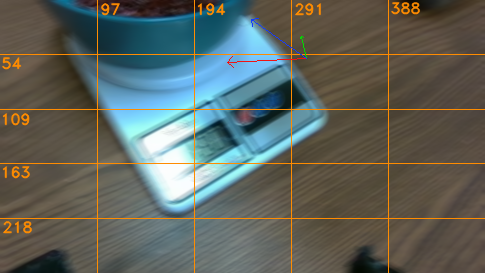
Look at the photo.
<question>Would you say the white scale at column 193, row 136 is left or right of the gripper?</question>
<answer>Left.</answer>
